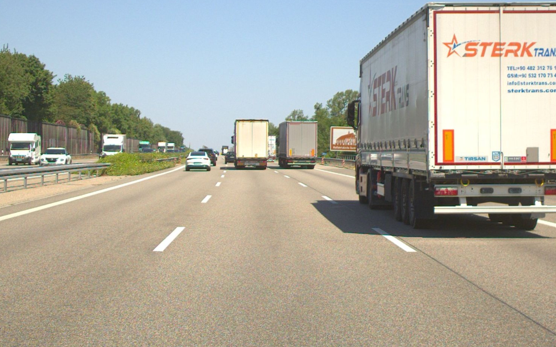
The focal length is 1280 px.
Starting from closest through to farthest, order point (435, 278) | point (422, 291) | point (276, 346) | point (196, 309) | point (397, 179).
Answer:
point (276, 346) < point (196, 309) < point (422, 291) < point (435, 278) < point (397, 179)

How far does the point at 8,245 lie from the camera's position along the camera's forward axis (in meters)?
19.5

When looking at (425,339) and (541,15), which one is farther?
(541,15)

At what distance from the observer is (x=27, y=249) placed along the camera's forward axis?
19.0 meters

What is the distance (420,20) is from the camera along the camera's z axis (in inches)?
968

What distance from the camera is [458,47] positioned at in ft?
68.9

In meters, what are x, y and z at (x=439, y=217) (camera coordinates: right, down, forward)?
(2.91, 0.79, 23.20)

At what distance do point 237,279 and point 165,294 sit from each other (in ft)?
5.40

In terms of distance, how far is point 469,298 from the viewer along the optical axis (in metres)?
13.3

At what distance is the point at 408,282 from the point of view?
1475 centimetres

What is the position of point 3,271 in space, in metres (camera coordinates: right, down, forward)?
(-3.35, 1.19, 15.67)

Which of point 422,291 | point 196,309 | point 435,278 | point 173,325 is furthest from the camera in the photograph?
point 435,278

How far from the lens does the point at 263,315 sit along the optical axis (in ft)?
38.8

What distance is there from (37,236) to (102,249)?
121 inches

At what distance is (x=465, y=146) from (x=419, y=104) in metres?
4.05

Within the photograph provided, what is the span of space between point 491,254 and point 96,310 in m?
8.52

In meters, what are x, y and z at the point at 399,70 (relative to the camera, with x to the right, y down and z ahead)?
(2.71, -2.28, 28.48)

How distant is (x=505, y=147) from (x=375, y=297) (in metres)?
8.59

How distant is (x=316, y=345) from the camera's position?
9.95 meters

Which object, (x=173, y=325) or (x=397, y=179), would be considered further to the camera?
(x=397, y=179)

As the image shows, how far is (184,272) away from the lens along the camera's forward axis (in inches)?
614

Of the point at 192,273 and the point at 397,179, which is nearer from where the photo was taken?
the point at 192,273

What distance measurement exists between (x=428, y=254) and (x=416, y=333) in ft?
27.2
